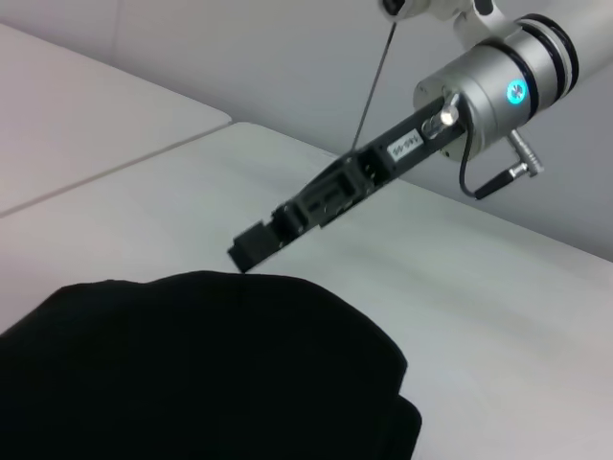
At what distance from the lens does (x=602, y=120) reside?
0.70 meters

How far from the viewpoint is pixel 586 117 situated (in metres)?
0.70

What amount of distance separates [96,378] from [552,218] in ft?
2.07

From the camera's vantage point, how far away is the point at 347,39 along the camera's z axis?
2.463ft

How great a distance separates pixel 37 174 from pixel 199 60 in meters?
0.38

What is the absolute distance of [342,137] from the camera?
2.620 ft

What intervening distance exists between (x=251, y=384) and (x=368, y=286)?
0.20 m

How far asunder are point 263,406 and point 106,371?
0.274 ft

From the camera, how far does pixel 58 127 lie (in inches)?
23.42

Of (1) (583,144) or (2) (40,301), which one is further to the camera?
(1) (583,144)

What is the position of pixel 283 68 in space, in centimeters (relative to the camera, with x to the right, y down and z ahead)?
(-2.2, -22.2, 78.9)

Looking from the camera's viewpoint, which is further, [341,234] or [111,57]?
[111,57]

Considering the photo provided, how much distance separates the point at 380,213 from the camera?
0.65 metres

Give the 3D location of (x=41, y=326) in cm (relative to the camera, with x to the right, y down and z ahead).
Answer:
(-14.0, 5.1, 31.8)

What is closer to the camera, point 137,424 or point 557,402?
point 137,424

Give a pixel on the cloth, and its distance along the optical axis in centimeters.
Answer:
(192, 375), 31.5 centimeters

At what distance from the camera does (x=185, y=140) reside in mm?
669

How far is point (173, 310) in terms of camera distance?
1.146ft
